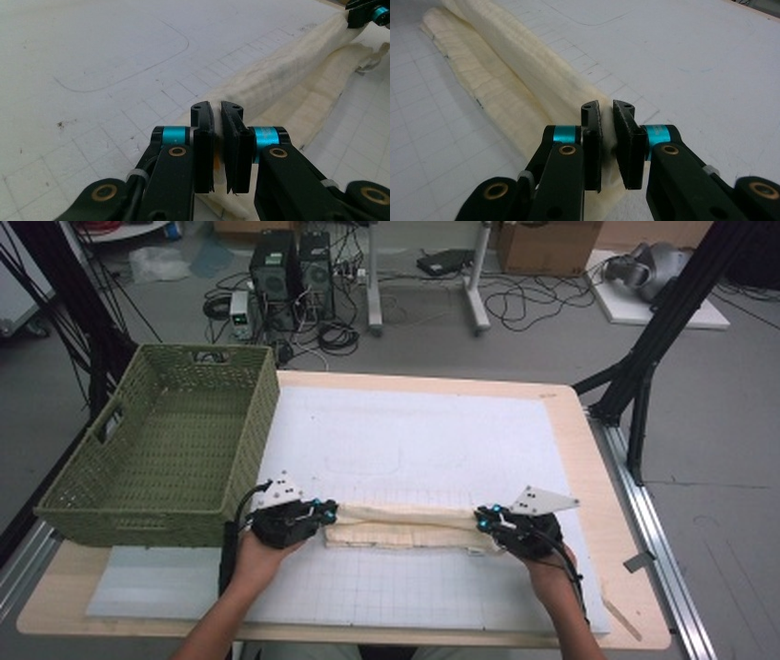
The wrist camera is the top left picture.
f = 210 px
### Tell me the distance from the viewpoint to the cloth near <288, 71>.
16.8 centimeters.

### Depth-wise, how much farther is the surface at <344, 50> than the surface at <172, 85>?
5.0 centimeters.

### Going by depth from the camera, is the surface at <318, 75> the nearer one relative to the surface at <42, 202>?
No.

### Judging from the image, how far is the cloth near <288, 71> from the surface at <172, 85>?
9.9 centimeters.

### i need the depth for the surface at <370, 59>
25.1 centimeters.

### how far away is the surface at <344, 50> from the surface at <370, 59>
4.1 centimeters.

